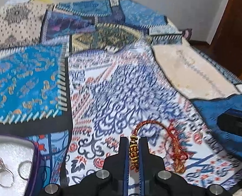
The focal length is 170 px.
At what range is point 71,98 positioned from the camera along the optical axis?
24.6 cm

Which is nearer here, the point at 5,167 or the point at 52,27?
the point at 5,167

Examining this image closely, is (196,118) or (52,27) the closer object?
(196,118)

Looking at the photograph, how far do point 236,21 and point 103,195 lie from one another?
211.6 cm

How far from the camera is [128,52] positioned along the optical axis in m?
0.283

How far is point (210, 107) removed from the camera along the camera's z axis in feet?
0.706

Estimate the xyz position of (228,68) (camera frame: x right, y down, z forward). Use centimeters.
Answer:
(125.8, -35.1, 163.8)

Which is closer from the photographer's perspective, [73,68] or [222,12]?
[73,68]

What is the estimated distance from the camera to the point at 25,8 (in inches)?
18.30

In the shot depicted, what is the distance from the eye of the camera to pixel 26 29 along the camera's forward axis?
449 millimetres

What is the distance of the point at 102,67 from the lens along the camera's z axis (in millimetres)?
286

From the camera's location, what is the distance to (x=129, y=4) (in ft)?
2.304

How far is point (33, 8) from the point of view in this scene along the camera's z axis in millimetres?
488

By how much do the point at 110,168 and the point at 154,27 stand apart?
65.8cm

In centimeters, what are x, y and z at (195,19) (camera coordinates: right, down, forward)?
(87.1, -96.3, 169.8)

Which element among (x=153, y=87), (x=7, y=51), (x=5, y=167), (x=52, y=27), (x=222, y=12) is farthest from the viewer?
(x=222, y=12)

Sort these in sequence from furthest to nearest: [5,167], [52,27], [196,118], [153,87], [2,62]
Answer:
[52,27]
[2,62]
[153,87]
[196,118]
[5,167]

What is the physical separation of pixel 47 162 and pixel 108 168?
118mm

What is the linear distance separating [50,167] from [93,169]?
6.2 centimetres

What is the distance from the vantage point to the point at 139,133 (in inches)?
6.50

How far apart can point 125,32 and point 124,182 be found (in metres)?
0.471

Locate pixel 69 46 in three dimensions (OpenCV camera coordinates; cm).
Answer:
(-13.0, -13.0, 39.2)

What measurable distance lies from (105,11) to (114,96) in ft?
2.057
